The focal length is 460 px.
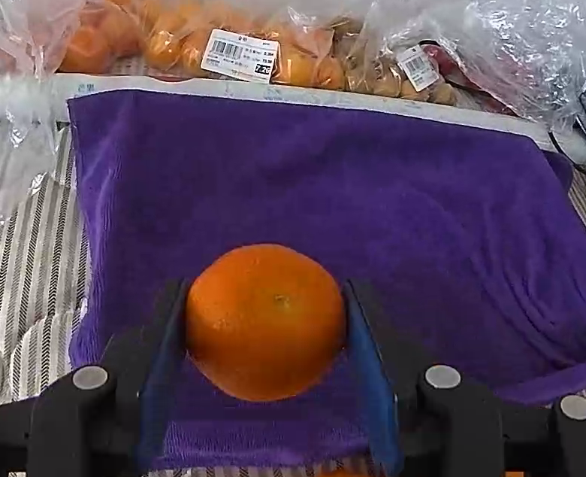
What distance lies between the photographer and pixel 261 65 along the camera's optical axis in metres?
0.343

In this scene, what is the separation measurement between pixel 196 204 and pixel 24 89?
12.6 cm

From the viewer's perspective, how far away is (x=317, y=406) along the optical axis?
0.222 m

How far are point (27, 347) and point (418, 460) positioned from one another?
0.679 feet

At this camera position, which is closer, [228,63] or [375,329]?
[375,329]

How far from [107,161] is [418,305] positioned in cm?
20.2

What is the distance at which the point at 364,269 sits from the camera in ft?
0.913

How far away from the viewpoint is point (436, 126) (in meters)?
0.331

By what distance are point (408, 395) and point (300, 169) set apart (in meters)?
0.237

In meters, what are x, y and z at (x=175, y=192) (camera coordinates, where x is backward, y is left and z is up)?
(-0.264, 0.069, 0.026)

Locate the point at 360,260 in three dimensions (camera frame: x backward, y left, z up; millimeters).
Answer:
(-281, -42, -14)

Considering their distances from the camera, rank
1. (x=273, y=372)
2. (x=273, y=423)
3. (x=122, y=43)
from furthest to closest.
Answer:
(x=122, y=43) > (x=273, y=423) > (x=273, y=372)

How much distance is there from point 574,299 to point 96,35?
41.5 centimetres

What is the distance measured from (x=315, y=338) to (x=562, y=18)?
15.07 inches

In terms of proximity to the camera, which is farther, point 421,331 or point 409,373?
point 421,331

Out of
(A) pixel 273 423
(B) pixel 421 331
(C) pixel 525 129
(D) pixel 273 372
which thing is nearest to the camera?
(D) pixel 273 372

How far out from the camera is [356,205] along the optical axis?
0.999 ft

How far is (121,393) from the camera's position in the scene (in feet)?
0.246

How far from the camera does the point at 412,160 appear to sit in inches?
13.08

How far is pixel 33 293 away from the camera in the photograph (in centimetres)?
22.1

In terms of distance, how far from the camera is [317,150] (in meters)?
0.304

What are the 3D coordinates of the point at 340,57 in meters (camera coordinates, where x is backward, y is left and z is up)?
(-0.371, -0.042, 0.153)

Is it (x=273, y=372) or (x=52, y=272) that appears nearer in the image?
(x=273, y=372)
